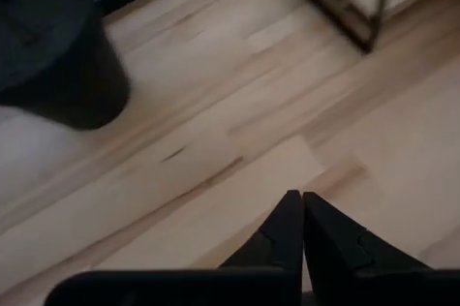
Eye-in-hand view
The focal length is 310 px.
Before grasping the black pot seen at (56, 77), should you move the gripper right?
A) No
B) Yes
A
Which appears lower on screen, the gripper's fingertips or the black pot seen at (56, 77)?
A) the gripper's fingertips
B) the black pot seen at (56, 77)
A
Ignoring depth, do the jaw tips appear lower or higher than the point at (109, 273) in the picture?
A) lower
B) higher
B
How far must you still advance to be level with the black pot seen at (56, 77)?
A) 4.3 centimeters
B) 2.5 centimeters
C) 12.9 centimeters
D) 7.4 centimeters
C
